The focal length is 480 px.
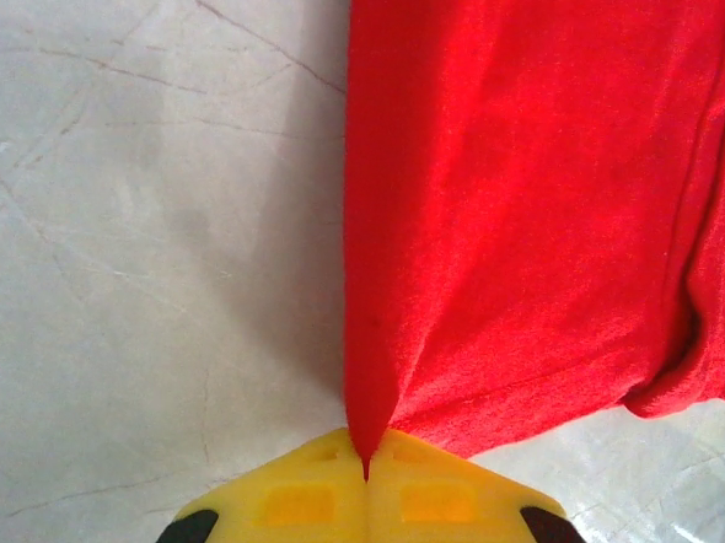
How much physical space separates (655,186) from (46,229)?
0.504 feet

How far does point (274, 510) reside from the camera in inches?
2.76

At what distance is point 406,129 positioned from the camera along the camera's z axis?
8.9 cm

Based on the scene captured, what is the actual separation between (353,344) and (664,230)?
0.115 meters

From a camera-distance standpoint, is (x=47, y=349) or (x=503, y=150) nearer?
(x=47, y=349)

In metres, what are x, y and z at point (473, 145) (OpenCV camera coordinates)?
(0.023, -0.027, 0.102)

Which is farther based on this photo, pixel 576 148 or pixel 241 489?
pixel 576 148

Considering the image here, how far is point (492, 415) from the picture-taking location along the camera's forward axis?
0.129m

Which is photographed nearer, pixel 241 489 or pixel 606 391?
pixel 241 489

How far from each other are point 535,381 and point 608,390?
38 millimetres

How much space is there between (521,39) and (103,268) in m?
0.093

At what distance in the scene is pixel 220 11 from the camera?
0.243ft

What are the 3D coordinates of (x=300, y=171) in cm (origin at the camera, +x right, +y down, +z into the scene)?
(-1.1, -1.8, 8.8)

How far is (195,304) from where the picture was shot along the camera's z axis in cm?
8.4

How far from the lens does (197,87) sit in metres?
0.075

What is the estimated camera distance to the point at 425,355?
108 mm

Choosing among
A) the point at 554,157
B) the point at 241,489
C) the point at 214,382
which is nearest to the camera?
the point at 241,489

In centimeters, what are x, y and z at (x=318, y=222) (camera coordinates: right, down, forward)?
(-0.8, -0.9, 9.2)

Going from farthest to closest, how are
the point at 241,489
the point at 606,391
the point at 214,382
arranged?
the point at 606,391 → the point at 214,382 → the point at 241,489

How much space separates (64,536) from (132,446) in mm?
19

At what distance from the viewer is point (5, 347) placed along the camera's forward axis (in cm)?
7.1

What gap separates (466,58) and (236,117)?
0.045 meters

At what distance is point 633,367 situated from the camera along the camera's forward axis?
0.515 feet
